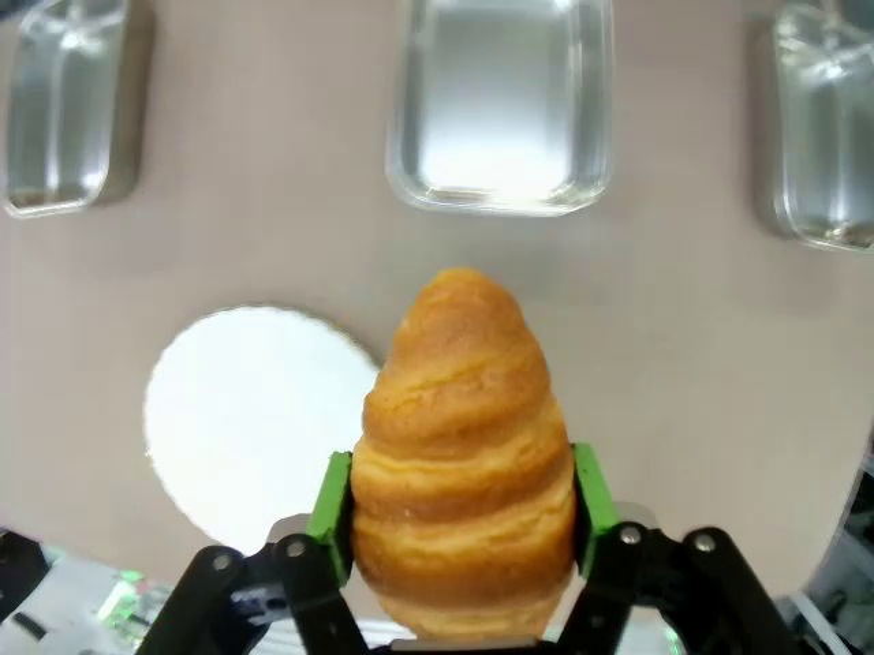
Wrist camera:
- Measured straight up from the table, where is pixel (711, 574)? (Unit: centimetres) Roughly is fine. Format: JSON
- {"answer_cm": 26}
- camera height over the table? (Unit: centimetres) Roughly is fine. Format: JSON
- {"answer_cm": 34}
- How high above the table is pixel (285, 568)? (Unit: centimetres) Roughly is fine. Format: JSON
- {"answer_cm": 26}
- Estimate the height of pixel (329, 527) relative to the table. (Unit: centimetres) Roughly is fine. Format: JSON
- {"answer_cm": 24}
